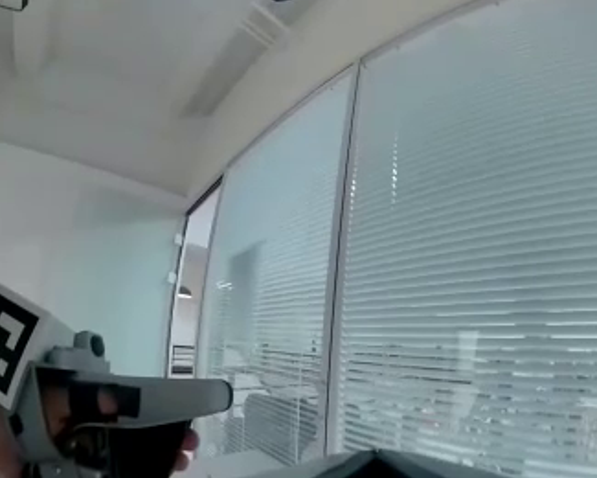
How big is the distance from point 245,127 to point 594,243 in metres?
1.878

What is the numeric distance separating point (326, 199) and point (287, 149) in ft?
1.533

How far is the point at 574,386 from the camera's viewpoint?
25.2 cm

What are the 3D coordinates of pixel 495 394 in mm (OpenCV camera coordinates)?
(342, 269, 356)

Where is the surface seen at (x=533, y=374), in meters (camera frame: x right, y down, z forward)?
(0.388, 0.214, 0.315)

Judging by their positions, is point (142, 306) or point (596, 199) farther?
point (142, 306)

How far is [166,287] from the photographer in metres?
2.368

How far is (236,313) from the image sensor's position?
124.5 cm

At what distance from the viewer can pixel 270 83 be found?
167.3 centimetres

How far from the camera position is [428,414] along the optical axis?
0.447 m

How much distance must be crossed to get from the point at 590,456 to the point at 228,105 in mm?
2535

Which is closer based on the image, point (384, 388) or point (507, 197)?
point (507, 197)

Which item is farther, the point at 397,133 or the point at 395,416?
the point at 397,133

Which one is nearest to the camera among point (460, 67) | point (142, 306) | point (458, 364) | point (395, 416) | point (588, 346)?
point (588, 346)

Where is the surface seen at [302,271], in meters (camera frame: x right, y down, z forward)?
(0.010, 0.104, 0.932)

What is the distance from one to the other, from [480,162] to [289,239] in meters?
0.687

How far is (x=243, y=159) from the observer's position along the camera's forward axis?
1.738m

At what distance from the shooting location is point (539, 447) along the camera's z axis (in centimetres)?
25.4

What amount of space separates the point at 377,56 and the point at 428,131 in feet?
1.810

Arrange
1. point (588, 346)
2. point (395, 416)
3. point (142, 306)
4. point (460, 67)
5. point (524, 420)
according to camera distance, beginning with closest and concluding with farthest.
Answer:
point (588, 346) < point (524, 420) < point (395, 416) < point (460, 67) < point (142, 306)

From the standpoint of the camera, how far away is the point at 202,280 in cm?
168.6

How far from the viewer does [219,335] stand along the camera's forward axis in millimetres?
1335

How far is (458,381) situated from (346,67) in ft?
4.146
